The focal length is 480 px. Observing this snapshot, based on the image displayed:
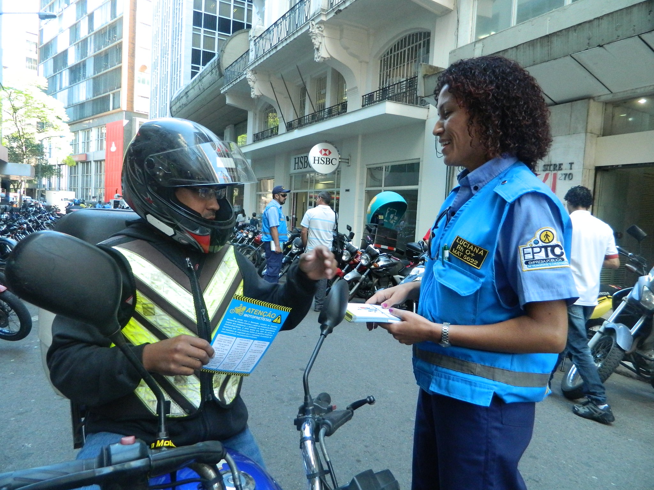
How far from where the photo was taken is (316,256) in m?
1.48

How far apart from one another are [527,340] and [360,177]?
11711mm

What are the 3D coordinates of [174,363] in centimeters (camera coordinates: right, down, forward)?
(-36, 28, 113)

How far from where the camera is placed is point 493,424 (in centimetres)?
133

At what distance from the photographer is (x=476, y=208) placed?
54.7 inches

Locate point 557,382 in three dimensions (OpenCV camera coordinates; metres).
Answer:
(2.20, 1.32, 4.59)

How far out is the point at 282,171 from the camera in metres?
17.4

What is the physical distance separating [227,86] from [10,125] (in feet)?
105

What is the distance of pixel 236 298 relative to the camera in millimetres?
1249

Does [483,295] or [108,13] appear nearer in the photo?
[483,295]

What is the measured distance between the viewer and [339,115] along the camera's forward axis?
39.0 feet

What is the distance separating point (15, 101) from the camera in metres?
40.0

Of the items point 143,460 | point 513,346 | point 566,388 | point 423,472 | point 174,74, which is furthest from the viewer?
point 174,74

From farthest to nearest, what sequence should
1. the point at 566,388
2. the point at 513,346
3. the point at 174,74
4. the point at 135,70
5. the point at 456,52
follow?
the point at 135,70 > the point at 174,74 > the point at 456,52 > the point at 566,388 > the point at 513,346

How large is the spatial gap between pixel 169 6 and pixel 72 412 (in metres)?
42.5

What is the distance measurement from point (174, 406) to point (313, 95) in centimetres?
1509

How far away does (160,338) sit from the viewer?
1.31 meters

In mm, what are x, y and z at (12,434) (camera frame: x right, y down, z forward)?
(-2091, 1265, 3191)

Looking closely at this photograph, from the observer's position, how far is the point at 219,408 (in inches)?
55.8

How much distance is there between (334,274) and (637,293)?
369 centimetres

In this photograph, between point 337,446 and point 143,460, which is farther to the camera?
point 337,446

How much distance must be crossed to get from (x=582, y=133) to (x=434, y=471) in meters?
7.44

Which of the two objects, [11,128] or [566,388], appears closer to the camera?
[566,388]
